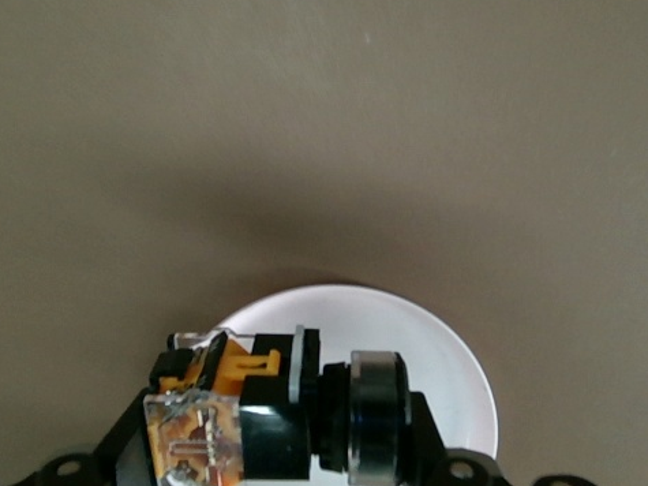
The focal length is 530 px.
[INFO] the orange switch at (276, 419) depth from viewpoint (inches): 5
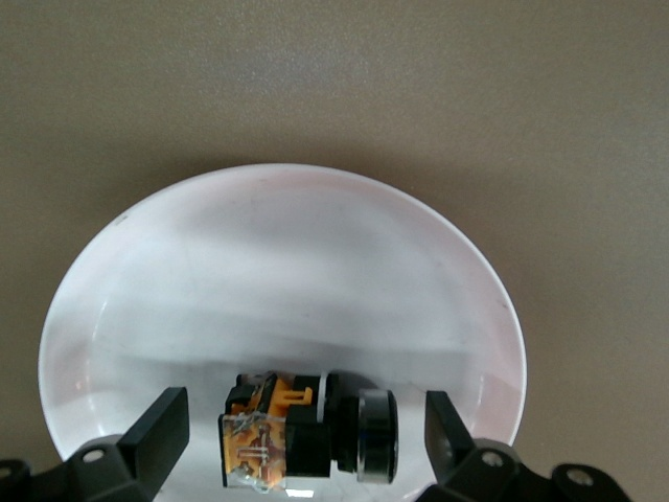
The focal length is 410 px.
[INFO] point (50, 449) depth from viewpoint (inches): 7
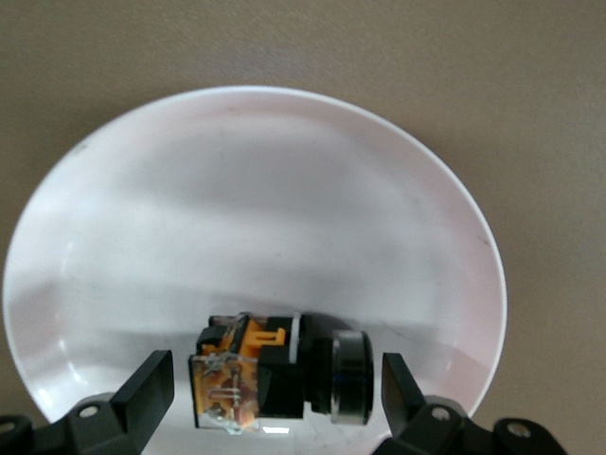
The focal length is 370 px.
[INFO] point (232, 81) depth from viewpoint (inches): 5
